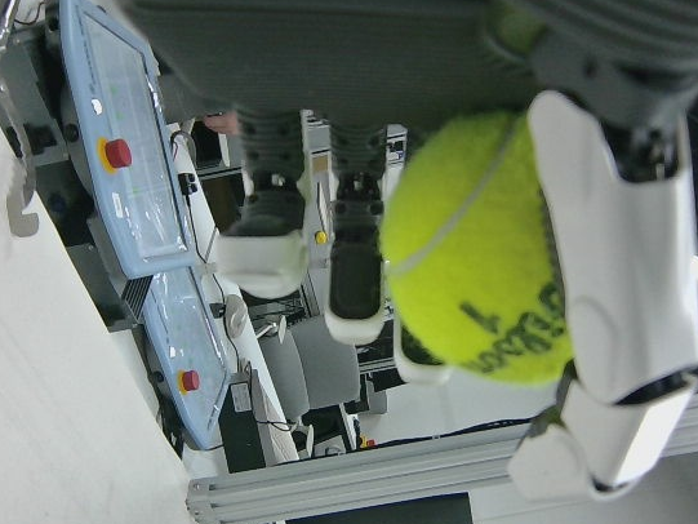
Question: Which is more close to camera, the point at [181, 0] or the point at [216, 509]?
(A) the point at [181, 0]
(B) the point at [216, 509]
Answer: (A) the point at [181, 0]

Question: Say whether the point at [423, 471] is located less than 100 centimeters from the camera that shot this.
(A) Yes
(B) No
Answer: (A) Yes

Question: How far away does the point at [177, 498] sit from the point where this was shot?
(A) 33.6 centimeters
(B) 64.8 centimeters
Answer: (B) 64.8 centimeters

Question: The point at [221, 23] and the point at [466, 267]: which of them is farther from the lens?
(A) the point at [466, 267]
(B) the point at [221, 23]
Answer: (A) the point at [466, 267]

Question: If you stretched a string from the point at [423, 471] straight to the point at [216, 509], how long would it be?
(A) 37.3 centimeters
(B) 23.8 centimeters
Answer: (B) 23.8 centimeters

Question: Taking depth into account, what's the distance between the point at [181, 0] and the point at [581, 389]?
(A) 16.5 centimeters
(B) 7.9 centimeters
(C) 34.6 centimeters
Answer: (B) 7.9 centimeters

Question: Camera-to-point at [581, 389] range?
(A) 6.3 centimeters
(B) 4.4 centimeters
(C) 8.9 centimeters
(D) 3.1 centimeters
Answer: (C) 8.9 centimeters

